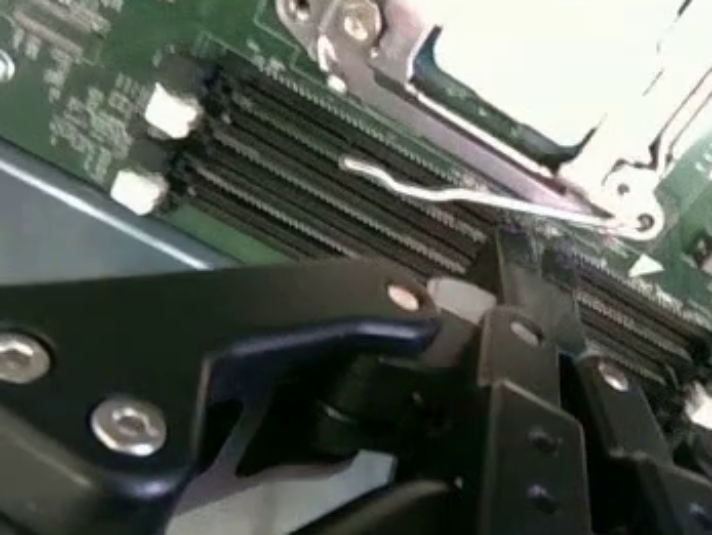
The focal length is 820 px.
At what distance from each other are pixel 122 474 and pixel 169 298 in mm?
28

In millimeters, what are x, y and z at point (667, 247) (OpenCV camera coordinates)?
(78, -5, 196)

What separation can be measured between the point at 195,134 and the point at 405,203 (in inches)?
1.96

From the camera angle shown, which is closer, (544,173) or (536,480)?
(536,480)

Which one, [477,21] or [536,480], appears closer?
[536,480]

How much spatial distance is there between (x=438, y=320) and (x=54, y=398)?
5.6 cm

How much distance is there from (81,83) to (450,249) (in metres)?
0.092

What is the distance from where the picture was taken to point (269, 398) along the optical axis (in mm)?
100

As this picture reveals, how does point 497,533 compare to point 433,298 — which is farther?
point 433,298

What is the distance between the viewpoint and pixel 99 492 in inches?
2.67

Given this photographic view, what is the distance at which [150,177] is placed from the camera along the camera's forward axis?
0.187 metres

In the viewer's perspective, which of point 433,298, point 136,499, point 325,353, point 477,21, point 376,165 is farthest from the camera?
point 376,165

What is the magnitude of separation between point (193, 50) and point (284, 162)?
31 mm

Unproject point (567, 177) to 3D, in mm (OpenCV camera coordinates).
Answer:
(48, -21, 184)

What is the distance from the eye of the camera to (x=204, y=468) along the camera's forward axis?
0.095 m

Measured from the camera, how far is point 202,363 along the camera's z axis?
85 mm

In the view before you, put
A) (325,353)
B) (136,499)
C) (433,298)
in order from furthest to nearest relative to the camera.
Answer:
1. (433,298)
2. (325,353)
3. (136,499)

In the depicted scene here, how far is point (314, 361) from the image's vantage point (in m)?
0.102

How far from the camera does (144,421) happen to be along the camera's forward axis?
0.245ft

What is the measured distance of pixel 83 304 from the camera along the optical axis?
8.6 centimetres

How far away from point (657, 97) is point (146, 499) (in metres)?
0.145

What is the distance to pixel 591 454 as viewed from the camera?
10.2 centimetres

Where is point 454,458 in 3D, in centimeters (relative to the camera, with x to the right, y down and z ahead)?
(1.2, 2.2, 9.3)
